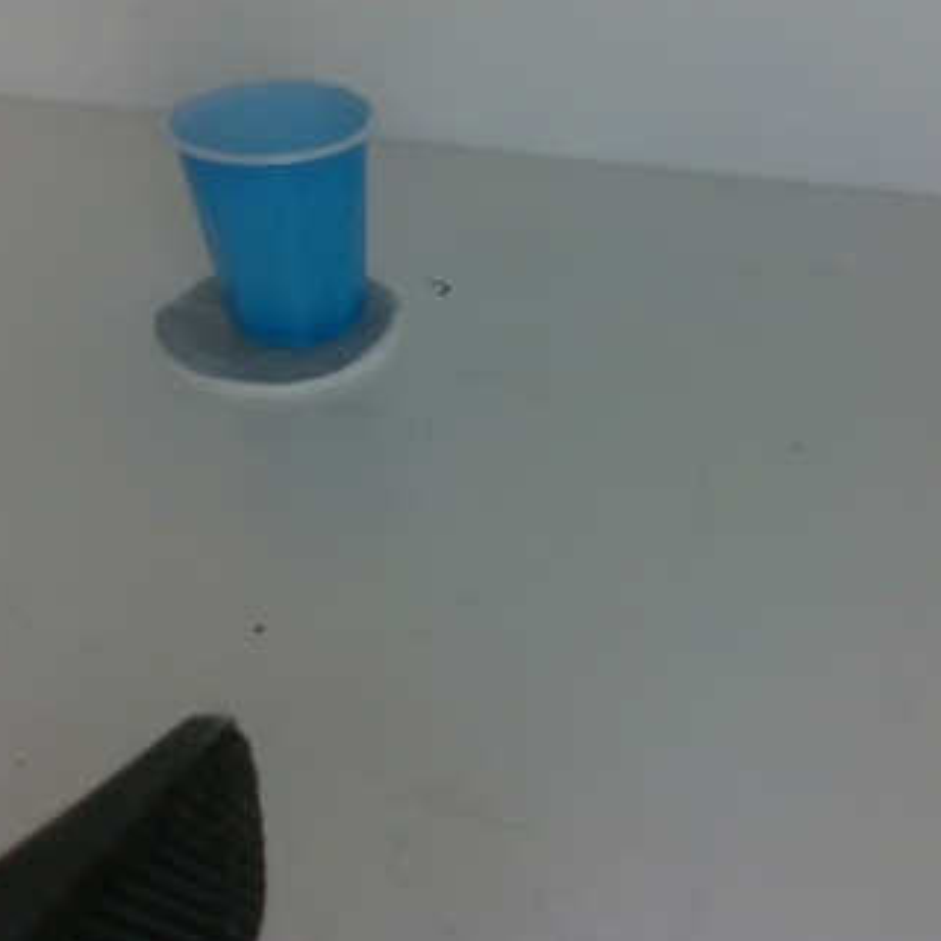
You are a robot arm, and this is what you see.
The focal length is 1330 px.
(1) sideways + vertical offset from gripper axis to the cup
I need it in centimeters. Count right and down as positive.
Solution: (-12.5, -1.1)
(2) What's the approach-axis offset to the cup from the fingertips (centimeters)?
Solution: 37.9
